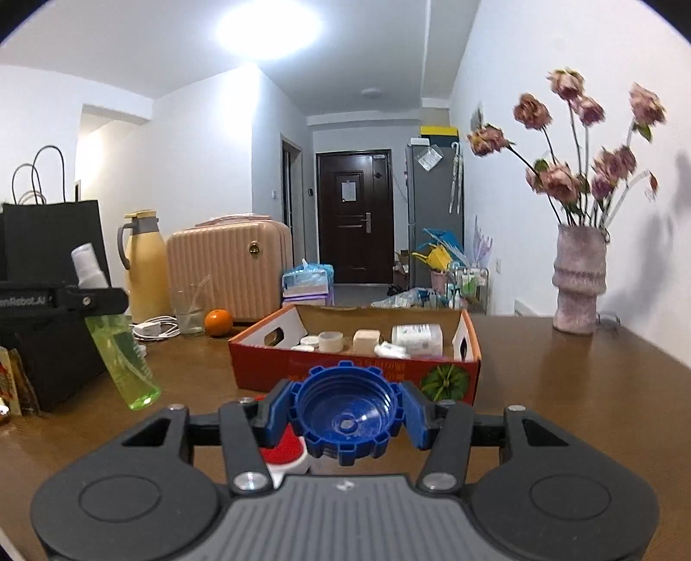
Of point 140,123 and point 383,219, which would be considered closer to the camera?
point 140,123

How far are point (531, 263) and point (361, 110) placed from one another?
12.783 feet

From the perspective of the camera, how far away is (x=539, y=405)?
13.83 inches

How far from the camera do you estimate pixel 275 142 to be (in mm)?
3176

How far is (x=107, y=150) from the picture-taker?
111.45 inches

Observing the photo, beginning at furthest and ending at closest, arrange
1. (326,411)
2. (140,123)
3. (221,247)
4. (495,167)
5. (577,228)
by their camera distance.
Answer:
(140,123)
(495,167)
(221,247)
(577,228)
(326,411)

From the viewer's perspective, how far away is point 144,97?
247.9cm

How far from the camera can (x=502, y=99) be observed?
1387 mm

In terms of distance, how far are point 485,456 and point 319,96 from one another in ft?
14.248

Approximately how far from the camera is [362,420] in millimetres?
127

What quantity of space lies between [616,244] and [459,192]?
2469 millimetres

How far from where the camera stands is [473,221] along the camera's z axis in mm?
2539

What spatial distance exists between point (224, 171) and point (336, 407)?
315.0cm

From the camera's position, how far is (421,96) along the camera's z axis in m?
3.182

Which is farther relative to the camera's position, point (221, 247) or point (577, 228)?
point (221, 247)

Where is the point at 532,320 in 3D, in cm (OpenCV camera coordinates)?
(45.0, 2.1, 68.9)

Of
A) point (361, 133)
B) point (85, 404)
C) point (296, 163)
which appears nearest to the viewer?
point (85, 404)

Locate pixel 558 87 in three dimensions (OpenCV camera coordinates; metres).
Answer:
(0.396, -0.422, 0.392)

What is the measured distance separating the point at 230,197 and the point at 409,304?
1.947 metres

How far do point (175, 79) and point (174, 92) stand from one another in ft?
0.885

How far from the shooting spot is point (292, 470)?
252 mm

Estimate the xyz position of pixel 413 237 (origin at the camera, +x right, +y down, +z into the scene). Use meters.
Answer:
(0.661, -0.744, 3.125)

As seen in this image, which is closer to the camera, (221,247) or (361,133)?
(221,247)
